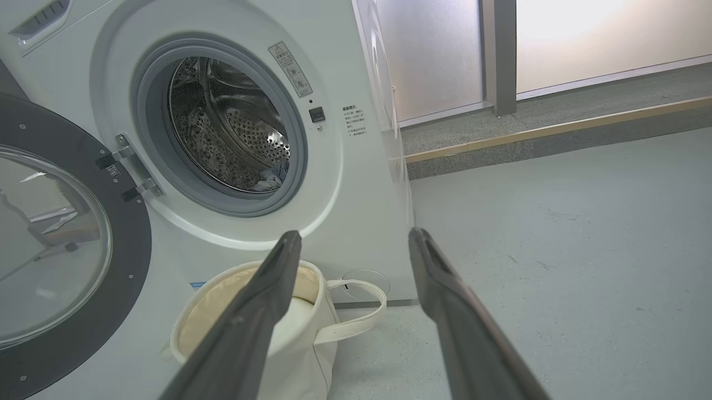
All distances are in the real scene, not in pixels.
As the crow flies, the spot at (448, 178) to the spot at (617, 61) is 0.89m.
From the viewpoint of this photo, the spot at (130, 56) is 0.44m away.
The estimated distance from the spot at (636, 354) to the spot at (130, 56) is 1.00m.
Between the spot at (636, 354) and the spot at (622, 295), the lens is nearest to the spot at (636, 354).
